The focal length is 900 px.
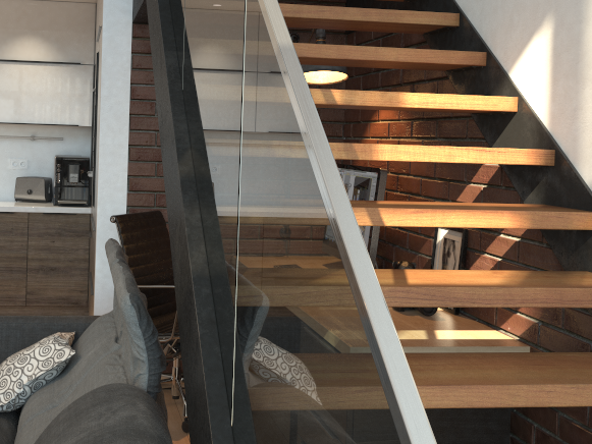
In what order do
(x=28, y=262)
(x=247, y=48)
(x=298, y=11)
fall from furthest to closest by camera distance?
1. (x=28, y=262)
2. (x=298, y=11)
3. (x=247, y=48)

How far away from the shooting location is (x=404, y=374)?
0.94 m

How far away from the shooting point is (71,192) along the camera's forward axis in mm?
6660

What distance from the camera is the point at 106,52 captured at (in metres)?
4.75

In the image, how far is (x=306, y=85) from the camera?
135 cm

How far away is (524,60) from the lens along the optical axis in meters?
3.09

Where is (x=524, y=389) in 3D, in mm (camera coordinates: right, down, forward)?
(500, 367, 2083)

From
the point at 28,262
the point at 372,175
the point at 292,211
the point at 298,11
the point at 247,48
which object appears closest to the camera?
the point at 292,211

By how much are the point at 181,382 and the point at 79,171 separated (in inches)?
99.8

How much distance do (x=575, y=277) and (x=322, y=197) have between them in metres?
1.59

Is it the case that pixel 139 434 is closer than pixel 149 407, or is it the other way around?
pixel 139 434

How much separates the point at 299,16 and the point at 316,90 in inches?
23.3

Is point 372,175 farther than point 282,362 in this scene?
Yes

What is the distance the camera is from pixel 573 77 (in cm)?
280

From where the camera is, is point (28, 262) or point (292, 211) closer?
point (292, 211)

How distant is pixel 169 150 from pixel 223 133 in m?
0.74

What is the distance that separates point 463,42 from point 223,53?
5.75 feet

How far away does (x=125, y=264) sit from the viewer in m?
2.85

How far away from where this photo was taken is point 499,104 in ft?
10.2

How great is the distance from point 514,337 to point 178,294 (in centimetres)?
133

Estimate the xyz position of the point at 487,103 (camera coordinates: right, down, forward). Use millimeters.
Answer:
(641, -401, 3089)

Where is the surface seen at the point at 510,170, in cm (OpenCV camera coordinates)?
(73, -18, 317)

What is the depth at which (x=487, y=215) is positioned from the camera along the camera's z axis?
258 cm
